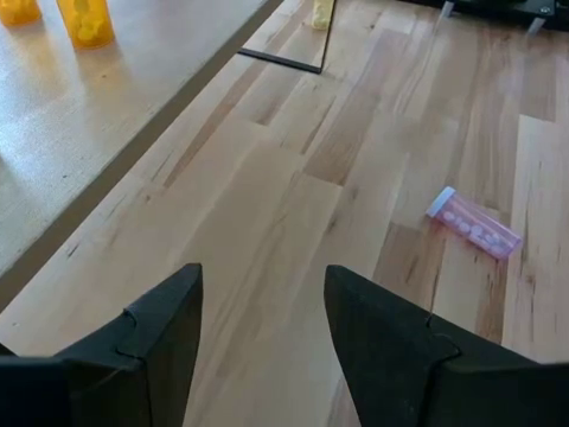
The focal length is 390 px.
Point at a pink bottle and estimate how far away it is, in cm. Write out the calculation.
Position in the image: (477, 223)
Endpoints: (466, 238), (485, 211)
Size in the image = sqrt((485 - 466)^2 + (238 - 211)^2) = 33 px
True size ≈ 2.4 cm
Distance from the camera = focal length * true size / size in the image = 390 * 2.4 / 33 = 28.4 cm
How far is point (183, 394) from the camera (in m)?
0.08
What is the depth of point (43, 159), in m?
0.14
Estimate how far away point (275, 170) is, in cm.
34.4
